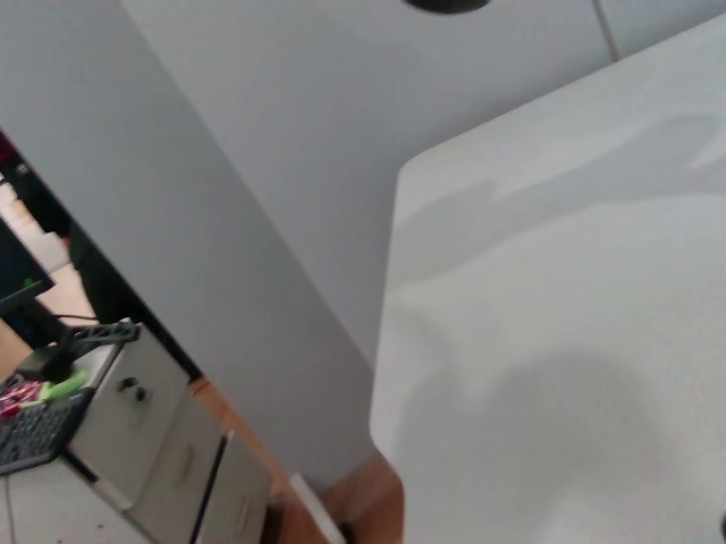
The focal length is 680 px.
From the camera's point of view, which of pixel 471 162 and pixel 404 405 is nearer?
pixel 404 405

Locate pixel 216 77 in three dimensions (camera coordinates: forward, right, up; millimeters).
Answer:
(663, -148, 189)

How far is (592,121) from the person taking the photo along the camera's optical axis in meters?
0.555

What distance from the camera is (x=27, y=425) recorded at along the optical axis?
3.731 ft

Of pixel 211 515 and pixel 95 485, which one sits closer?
pixel 95 485

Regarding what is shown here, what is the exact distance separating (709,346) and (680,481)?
7.4cm

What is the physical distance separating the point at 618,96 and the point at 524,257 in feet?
0.702

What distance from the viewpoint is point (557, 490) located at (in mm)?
286

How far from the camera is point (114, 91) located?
0.745m

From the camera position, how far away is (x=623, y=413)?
301 mm

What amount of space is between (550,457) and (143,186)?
2.089 ft

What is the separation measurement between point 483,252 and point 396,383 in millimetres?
124

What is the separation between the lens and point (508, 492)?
0.976 ft

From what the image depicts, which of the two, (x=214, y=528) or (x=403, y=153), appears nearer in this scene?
(x=403, y=153)

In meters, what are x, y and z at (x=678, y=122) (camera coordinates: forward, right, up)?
(0.487, 0.216, 0.107)

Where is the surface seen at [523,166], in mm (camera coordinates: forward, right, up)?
(548, 122, 87)

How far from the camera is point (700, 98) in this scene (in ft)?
1.649

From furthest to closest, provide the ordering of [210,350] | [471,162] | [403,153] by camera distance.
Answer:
[210,350]
[403,153]
[471,162]

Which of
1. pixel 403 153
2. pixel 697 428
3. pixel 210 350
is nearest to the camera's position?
pixel 697 428

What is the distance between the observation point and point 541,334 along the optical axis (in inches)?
14.57

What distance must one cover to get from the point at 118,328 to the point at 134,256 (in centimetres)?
47.9

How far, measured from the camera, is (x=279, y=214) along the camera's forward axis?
2.456 feet

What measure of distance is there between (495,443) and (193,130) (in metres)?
0.557
